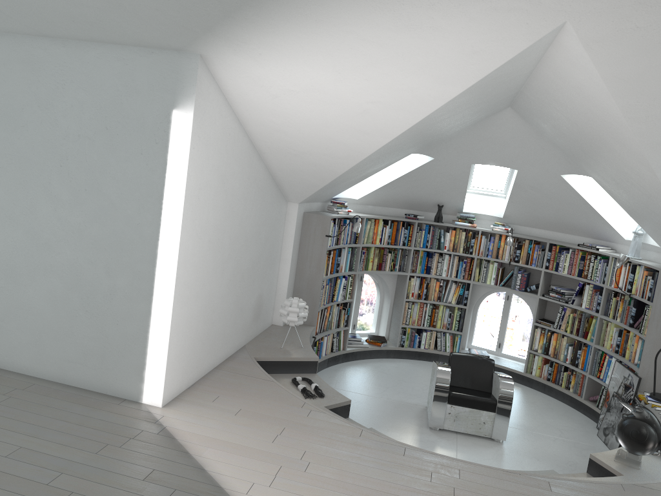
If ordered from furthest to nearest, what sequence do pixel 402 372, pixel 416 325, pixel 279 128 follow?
1. pixel 416 325
2. pixel 402 372
3. pixel 279 128

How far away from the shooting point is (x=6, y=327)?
455 centimetres

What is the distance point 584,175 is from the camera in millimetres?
6384

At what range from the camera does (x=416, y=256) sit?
8.30 metres

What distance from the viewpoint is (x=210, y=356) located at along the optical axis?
510 centimetres

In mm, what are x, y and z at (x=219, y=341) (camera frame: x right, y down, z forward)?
(-1017, 1020, 5255)

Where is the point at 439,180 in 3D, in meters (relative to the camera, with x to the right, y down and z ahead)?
(1.47, -0.68, 7.69)

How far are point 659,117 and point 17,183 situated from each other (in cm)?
456

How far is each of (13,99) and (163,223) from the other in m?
1.54

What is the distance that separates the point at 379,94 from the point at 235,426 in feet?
8.53

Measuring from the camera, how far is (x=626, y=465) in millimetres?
4796

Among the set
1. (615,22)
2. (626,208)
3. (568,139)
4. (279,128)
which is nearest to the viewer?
(615,22)

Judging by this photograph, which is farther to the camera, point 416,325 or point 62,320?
point 416,325

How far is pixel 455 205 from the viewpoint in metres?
8.27

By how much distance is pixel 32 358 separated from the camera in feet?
14.8

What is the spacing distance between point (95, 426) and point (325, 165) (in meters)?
2.92

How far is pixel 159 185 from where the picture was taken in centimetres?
416

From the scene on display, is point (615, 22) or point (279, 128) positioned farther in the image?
point (279, 128)

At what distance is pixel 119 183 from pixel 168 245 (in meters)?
0.59

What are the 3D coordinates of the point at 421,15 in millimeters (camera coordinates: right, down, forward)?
(501, -1183, 3140)

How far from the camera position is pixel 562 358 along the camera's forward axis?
24.9ft

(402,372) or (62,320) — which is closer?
(62,320)

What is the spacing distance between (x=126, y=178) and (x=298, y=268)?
123 inches
